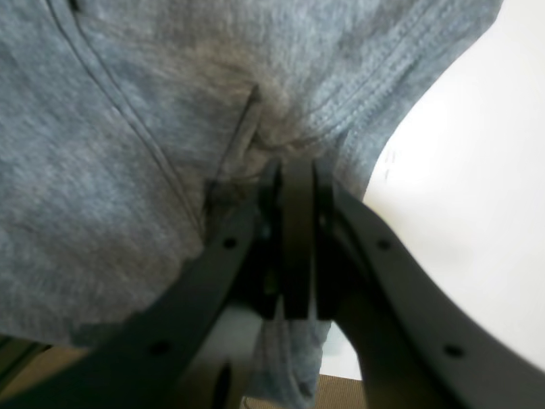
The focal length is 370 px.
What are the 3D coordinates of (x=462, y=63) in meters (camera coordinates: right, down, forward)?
(0.079, -0.058, 0.149)

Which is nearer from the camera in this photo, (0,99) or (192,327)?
(192,327)

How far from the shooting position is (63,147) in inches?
5.46

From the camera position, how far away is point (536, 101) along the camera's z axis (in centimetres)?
15.2

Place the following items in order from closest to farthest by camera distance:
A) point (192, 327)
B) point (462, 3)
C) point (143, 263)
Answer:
point (192, 327) → point (462, 3) → point (143, 263)

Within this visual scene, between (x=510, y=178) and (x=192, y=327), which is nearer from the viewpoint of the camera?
(x=192, y=327)

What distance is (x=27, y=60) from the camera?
0.421 feet

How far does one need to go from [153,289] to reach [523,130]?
174 millimetres

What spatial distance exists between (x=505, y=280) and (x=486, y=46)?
0.365 ft

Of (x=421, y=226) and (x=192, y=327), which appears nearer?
(x=192, y=327)

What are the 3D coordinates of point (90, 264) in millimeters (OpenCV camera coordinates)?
(-73, 25, 156)

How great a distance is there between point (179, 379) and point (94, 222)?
0.110m

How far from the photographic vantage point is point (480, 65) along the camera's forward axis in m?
0.149

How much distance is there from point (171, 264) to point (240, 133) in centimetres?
6.1

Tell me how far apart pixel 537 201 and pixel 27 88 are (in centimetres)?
21.2

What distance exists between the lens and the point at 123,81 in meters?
0.127

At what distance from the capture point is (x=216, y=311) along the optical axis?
0.067m

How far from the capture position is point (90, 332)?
16.4 cm

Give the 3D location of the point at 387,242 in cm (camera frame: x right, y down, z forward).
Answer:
(2.6, 0.9, 8.2)

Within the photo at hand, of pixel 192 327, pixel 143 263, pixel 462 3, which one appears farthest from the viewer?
pixel 143 263

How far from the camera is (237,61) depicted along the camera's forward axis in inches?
5.03

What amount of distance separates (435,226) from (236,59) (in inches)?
4.51

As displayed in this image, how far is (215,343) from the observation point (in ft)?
0.218
